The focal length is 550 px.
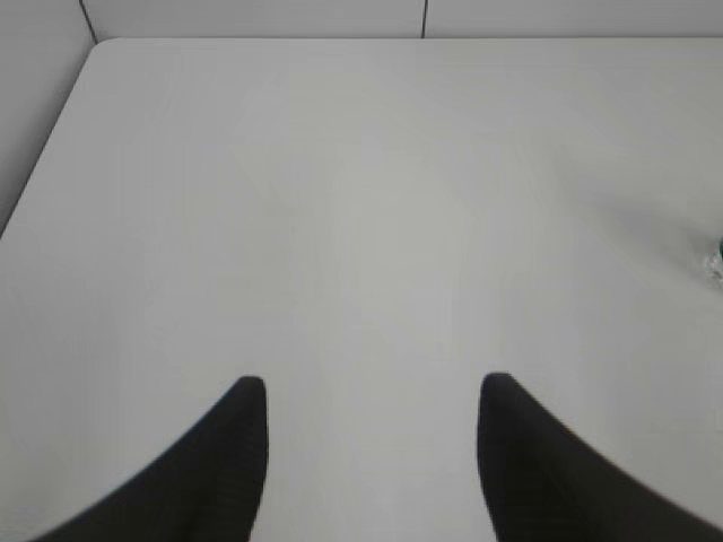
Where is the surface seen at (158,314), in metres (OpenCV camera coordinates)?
(-0.145, 0.044, 0.399)

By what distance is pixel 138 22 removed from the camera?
2.081 feet

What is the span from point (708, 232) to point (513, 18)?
0.330 meters

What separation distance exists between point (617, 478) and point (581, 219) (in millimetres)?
415

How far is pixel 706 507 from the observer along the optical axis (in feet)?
1.040

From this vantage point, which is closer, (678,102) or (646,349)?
(646,349)

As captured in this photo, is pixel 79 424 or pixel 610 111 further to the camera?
pixel 610 111

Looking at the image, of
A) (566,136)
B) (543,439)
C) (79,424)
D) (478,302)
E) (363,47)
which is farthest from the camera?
(363,47)

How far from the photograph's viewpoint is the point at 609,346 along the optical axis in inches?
15.12

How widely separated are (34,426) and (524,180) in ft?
1.353

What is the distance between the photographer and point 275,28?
0.642 m

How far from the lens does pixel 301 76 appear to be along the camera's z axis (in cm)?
59.6

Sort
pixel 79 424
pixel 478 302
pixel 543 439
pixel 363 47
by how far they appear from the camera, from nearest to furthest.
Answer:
pixel 543 439 → pixel 79 424 → pixel 478 302 → pixel 363 47

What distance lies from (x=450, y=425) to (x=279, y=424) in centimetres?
10.6

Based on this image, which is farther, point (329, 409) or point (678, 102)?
point (678, 102)

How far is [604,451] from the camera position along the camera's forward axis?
337 millimetres

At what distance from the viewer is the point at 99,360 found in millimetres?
374

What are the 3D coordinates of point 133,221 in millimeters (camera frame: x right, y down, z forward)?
(-186, -25, 457)

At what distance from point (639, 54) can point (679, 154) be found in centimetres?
17.1

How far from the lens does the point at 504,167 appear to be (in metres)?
0.503

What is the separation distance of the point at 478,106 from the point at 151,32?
0.382 m

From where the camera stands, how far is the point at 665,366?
0.374 meters

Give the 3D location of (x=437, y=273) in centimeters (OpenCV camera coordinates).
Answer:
(5.8, 1.6, 42.4)
